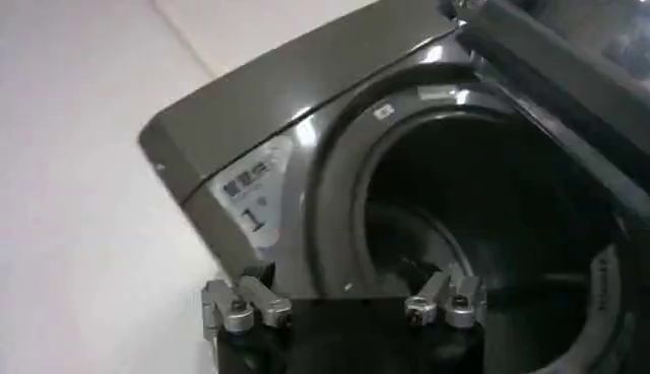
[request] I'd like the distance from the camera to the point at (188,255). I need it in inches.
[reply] The point at (188,255) sits about 42.5 in away.
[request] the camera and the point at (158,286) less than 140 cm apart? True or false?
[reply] True.
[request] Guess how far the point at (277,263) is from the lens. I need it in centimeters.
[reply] Estimated at 39.8 cm.
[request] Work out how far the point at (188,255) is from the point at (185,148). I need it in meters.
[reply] Estimated: 0.736 m.
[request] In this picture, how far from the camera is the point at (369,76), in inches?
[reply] Roughly 20.9 in from the viewpoint.
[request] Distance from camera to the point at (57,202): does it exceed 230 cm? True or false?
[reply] False.
